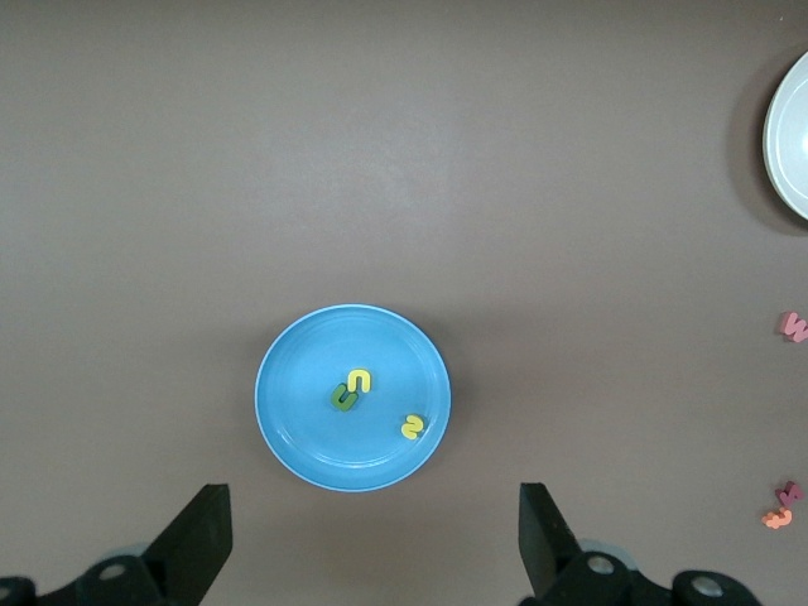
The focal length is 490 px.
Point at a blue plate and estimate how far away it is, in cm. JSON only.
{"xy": [355, 448], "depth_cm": 52.3}
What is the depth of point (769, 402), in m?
0.546
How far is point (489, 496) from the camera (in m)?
0.545
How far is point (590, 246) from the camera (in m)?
0.512
